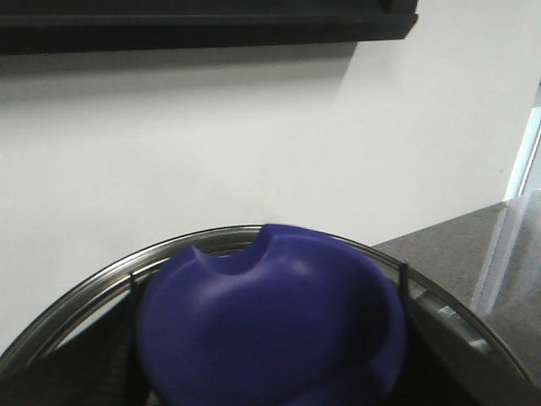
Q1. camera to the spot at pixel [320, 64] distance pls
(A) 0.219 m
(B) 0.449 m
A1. B

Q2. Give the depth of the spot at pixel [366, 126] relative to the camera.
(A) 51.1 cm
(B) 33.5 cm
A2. A

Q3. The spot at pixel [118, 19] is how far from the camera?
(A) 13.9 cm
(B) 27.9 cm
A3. B

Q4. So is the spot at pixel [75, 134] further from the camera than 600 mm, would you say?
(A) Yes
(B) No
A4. B

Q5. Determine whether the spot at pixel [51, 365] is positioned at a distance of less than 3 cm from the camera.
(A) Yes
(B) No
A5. B

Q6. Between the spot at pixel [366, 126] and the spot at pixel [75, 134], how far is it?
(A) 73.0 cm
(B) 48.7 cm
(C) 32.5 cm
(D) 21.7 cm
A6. C

